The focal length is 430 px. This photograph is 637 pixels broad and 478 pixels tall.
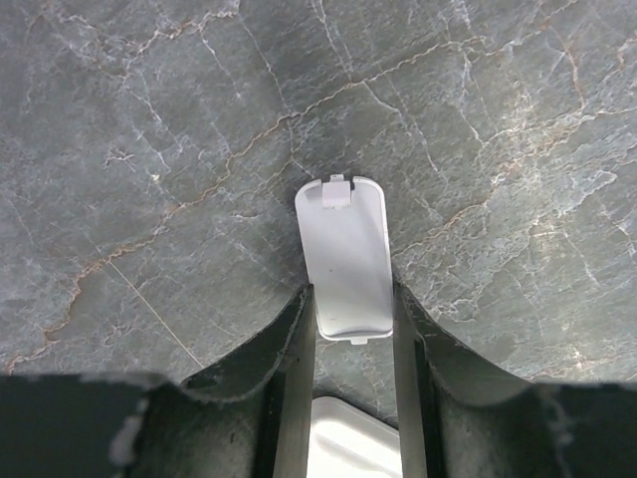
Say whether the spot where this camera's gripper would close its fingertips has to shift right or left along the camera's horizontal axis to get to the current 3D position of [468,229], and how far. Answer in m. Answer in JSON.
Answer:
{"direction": "right", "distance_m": 0.035}

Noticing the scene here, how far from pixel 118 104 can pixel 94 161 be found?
0.021 metres

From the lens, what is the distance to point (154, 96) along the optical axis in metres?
0.125

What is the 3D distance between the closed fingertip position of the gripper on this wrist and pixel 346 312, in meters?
0.007

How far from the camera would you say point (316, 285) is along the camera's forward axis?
0.481ft

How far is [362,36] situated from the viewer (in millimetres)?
111

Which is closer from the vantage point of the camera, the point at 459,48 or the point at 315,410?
the point at 459,48

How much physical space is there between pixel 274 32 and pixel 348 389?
13.1cm

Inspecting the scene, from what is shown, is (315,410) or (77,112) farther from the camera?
(315,410)

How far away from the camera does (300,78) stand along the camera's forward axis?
0.387 ft

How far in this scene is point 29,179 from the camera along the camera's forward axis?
0.141m

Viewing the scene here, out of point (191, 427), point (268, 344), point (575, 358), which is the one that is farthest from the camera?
point (575, 358)

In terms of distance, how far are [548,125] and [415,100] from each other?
0.129ft

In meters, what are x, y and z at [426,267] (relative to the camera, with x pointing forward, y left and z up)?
(0.142, -0.037, -0.010)

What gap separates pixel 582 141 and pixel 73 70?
0.145 meters

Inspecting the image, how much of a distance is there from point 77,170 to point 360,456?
0.140 meters

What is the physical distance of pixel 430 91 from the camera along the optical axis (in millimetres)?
116

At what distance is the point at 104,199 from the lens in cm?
14.2

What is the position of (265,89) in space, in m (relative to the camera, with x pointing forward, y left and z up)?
(0.120, 0.014, 0.041)

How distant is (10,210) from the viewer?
14.7cm

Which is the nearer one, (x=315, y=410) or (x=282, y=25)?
(x=282, y=25)

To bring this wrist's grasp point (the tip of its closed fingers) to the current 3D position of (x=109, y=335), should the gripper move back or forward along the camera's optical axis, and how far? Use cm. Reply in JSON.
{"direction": "forward", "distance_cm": 2.0}

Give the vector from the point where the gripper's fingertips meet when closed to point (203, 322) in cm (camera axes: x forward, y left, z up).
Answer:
(1.3, 5.5, -1.1)

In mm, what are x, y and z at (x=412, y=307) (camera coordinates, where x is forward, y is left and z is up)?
(118, -26, -19)

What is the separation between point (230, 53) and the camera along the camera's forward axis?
11.7 centimetres

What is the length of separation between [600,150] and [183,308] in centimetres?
14.6

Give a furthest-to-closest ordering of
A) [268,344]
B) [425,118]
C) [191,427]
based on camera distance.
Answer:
[425,118] > [268,344] > [191,427]
